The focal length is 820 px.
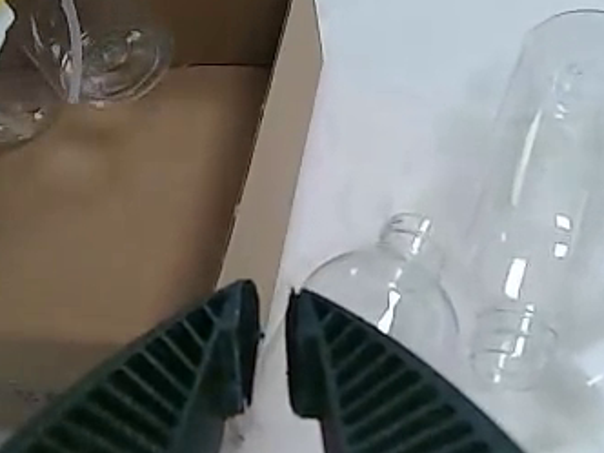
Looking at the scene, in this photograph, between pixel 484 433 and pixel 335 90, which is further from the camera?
pixel 335 90

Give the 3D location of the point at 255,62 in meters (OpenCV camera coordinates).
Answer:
(-0.017, -0.061, 0.301)

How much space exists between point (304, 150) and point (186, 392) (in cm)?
17.5

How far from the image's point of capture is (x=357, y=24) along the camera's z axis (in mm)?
317

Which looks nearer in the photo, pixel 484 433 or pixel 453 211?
pixel 484 433

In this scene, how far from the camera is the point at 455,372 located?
0.723 ft

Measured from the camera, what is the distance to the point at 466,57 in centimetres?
29.9

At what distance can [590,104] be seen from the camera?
10.84 inches

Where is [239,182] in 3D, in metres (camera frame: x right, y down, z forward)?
(-0.021, -0.015, 0.272)

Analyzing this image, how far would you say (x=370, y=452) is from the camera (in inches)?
3.79

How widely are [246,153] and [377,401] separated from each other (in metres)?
0.182

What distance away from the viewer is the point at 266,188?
0.229 meters

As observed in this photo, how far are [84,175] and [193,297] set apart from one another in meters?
0.069

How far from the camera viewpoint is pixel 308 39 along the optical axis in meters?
0.270

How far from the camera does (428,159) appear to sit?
10.62 inches

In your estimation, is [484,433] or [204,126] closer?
[484,433]

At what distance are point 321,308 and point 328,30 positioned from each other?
20.6cm

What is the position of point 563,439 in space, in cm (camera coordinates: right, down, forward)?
(6.4, 5.2, 20.6)

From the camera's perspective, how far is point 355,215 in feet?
0.846

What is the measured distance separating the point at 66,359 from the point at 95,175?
4.31 inches

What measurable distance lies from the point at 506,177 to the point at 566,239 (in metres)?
0.029
